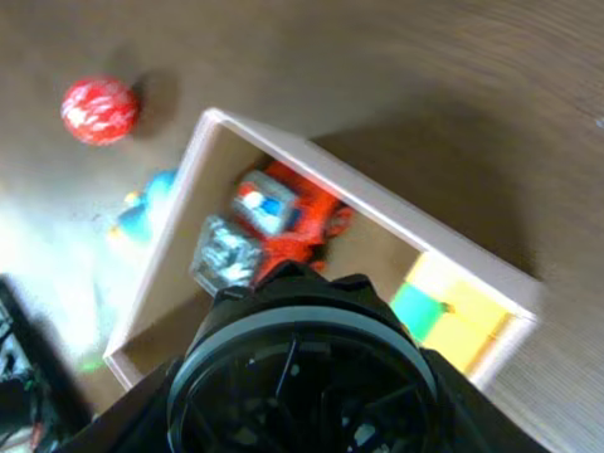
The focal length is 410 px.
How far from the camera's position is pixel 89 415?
46.9 cm

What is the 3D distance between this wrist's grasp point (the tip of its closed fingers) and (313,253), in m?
0.20

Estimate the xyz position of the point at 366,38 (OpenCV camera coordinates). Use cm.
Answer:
(4.6, -13.4, 29.0)

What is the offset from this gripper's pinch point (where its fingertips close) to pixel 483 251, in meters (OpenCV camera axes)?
(0.112, -0.020, 0.154)

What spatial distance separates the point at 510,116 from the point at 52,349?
564 millimetres

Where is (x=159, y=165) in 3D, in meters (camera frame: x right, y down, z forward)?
(-0.143, -0.061, 0.404)

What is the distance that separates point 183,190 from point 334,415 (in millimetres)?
198

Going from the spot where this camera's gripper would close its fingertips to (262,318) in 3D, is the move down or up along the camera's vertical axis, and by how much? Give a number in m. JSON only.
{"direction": "up", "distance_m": 0.017}

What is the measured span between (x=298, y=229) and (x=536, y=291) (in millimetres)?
142

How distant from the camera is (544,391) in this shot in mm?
233

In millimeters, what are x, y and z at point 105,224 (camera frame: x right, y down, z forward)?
(-221, -2, 451)

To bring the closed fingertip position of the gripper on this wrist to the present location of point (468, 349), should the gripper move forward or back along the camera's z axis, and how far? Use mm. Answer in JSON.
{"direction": "forward", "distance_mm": 109}

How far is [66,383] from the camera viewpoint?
494mm

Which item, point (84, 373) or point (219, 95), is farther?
point (84, 373)

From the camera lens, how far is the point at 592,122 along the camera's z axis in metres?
0.22

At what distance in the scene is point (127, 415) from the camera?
0.211 feet

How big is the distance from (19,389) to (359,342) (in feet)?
1.75

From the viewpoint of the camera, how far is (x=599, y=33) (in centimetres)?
22.0

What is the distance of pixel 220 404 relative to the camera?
0.253 ft

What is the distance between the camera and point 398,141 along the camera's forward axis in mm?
277

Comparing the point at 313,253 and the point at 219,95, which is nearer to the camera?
the point at 313,253

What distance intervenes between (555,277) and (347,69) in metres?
0.19

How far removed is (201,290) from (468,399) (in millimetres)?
276

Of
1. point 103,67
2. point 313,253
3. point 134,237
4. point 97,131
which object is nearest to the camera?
point 313,253

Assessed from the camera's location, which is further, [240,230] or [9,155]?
[9,155]

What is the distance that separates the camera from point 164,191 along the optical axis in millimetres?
332

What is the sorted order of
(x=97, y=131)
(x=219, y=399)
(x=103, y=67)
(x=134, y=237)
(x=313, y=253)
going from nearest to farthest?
(x=219, y=399) < (x=313, y=253) < (x=134, y=237) < (x=97, y=131) < (x=103, y=67)
